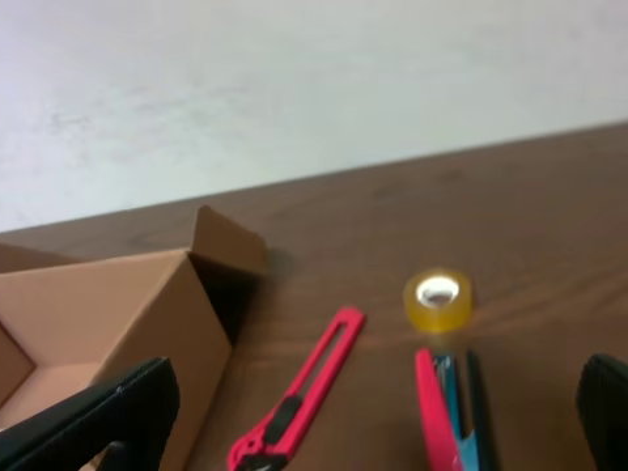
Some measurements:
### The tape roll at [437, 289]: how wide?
About 5.2 centimeters.

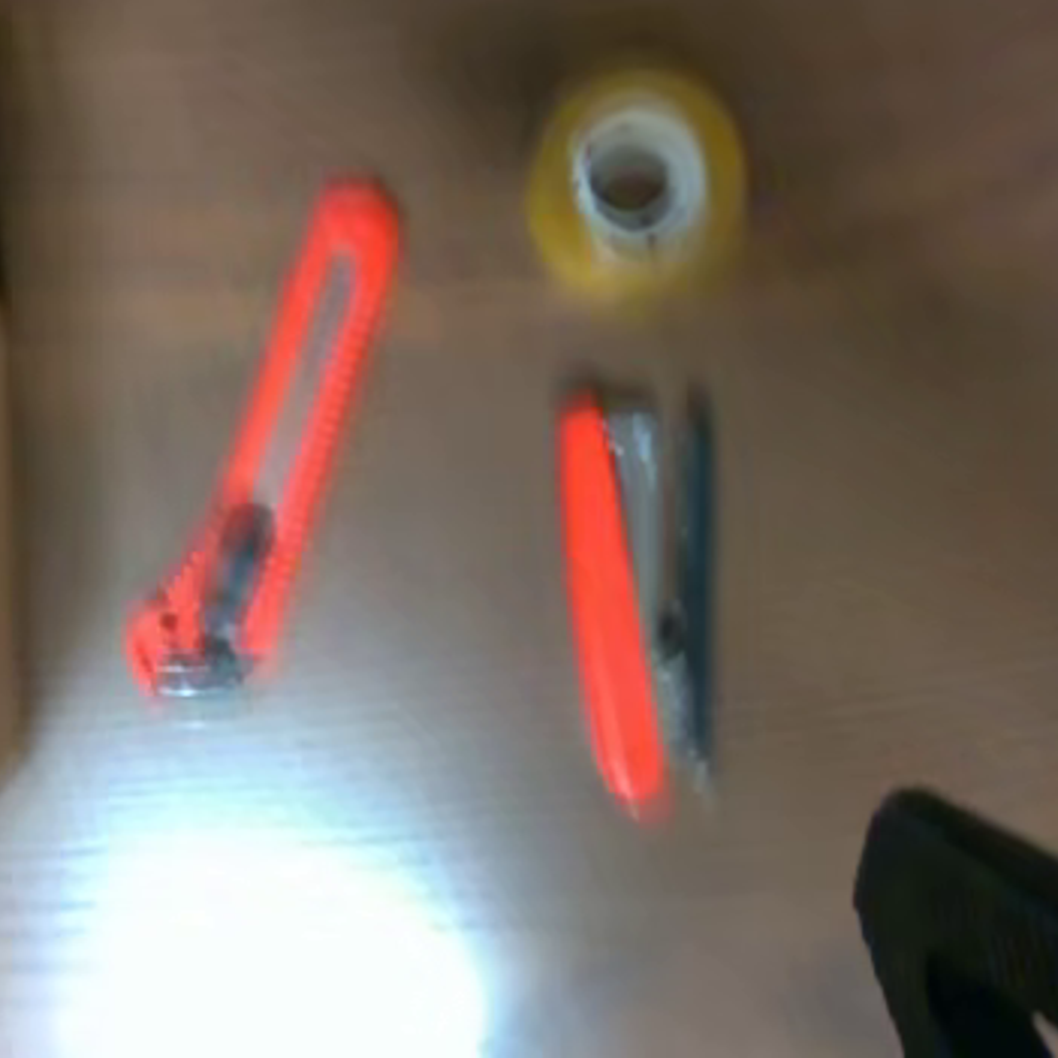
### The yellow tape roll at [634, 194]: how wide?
About 5.5 centimeters.

